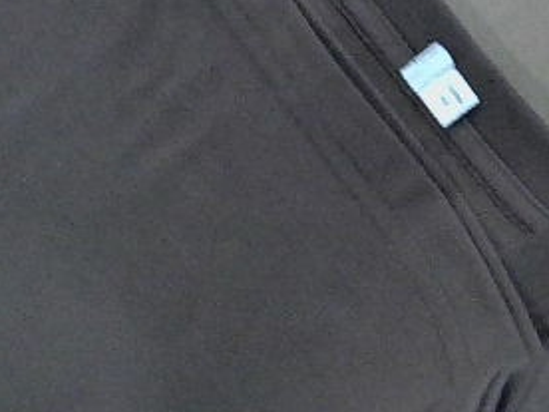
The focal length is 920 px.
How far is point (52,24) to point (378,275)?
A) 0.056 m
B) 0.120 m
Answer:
B)
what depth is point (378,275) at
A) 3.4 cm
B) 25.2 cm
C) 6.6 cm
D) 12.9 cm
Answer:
B)
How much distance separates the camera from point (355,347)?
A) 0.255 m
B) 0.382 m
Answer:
A)
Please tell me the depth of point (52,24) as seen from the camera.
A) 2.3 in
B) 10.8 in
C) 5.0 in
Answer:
B)
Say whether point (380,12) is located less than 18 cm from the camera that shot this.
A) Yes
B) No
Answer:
B)
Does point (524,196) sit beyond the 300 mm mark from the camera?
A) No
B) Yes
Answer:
A)
